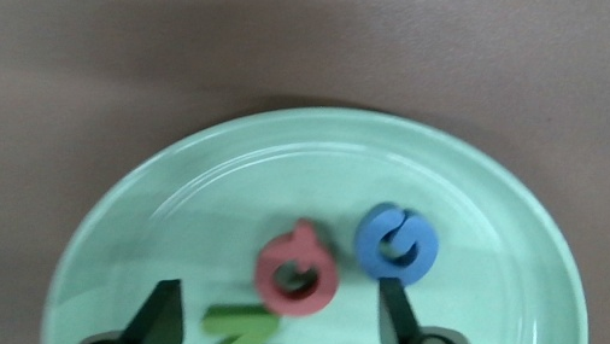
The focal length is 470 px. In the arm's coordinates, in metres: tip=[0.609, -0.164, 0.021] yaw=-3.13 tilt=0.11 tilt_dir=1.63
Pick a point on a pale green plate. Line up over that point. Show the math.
Pale green plate: pixel (191, 216)
Spot straight below the gripper: (281, 270)
Offset right in the picture ≈ -0.035 m
Offset up in the picture ≈ 0.022 m
Picture right, in the arm's axes = (cos(yaw), sin(yaw)) = (cos(-3.13), sin(-3.13)) = (-1.000, -0.012)
Picture up, in the arm's axes = (-sin(yaw), cos(yaw)) = (0.012, -1.000)
Move = offset right * picture right + offset up * picture up = -0.035 * (-1.000, -0.012) + 0.022 * (0.012, -1.000) = (0.035, -0.022) m
Goal = tip + move = (0.609, -0.164) + (0.035, -0.022) = (0.644, -0.186) m
Distance to move = sqrt(0.035^2 + (-0.022)^2) = 0.041 m
Lined up to begin with (within 0.02 m)? 0.041 >= 0.02, so no
